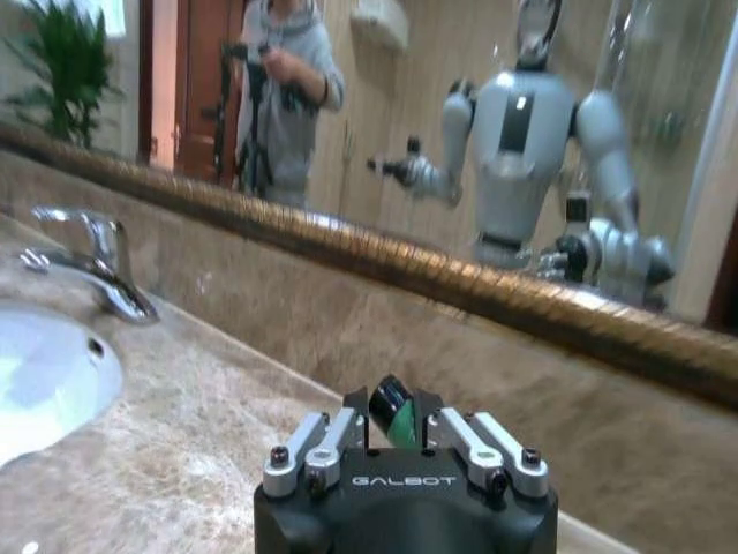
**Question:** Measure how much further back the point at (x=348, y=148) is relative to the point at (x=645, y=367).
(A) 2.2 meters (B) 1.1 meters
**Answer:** (A)

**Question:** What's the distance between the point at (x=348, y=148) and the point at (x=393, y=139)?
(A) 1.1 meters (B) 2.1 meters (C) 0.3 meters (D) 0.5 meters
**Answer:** (D)

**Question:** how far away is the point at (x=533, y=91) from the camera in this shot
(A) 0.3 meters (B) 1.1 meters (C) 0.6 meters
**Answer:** (B)

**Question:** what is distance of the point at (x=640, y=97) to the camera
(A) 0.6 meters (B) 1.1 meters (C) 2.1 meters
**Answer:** (C)

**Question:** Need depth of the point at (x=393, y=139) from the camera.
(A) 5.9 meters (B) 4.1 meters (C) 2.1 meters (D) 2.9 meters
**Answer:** (D)

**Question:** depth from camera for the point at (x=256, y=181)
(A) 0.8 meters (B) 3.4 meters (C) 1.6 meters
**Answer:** (C)

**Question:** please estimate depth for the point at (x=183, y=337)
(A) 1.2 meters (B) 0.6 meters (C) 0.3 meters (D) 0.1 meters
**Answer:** (B)

